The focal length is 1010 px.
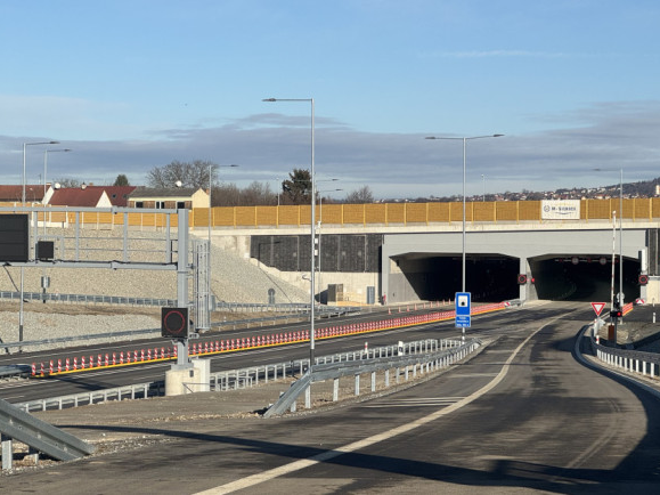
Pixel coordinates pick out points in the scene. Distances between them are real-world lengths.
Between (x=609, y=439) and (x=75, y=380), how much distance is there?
31.9 meters

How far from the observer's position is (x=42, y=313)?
67.8 meters

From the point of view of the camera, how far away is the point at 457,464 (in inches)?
468

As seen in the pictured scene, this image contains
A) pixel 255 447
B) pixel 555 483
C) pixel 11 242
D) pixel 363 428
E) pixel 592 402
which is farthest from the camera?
pixel 11 242

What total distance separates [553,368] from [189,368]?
579 inches

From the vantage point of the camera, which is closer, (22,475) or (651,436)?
(22,475)

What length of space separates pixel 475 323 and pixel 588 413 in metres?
59.9

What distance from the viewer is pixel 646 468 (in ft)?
38.2

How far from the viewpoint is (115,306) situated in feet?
256

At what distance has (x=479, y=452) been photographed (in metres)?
13.1

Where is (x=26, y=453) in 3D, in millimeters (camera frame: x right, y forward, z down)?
(-3888, 12972, 2639)

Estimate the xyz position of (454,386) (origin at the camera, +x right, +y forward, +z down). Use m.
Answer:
(3.67, 29.86, 4.09)

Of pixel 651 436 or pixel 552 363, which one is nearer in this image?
pixel 651 436

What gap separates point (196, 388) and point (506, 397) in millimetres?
13757

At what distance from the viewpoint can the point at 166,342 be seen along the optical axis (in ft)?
206

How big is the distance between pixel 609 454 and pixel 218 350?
155 ft

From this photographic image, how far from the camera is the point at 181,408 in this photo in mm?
25417

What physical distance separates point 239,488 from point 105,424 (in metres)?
10.3

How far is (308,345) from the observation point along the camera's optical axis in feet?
208

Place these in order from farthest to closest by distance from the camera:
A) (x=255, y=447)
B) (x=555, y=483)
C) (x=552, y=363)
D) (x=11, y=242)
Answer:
(x=552, y=363), (x=11, y=242), (x=255, y=447), (x=555, y=483)

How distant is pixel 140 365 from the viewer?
166 ft

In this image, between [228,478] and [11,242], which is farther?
[11,242]

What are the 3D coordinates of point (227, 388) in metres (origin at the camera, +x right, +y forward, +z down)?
(-3.68, 36.29, 5.05)
